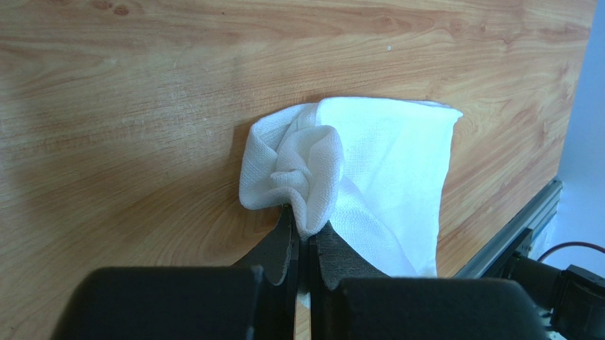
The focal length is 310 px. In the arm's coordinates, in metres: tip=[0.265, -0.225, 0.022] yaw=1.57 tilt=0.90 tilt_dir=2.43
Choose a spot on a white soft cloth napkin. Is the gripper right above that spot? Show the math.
White soft cloth napkin: pixel (375, 192)
Spot straight below the gripper: (284, 202)
Offset right in the picture ≈ 0.068 m
Offset up in the picture ≈ -0.006 m, ignoring height (the point only appears above the landing spot because of the viewpoint)
Picture right, in the arm's axes = (cos(yaw), sin(yaw)) = (cos(1.57), sin(1.57)) = (0.001, 1.000)
Picture up, in the arm's axes = (-sin(yaw), cos(yaw)) = (-1.000, 0.001)
Move = offset right × picture right + offset up × picture up = 0.068 × (0.001, 1.000) + (-0.006) × (-1.000, 0.001) = (0.006, 0.068) m
New position = tip + move = (0.265, -0.225) + (0.006, 0.068) = (0.271, -0.157) m
Distance to move = √(0.006² + 0.068²) = 0.068 m
Lined up (within 0.02 m)? 0.068 ≥ 0.02, so no
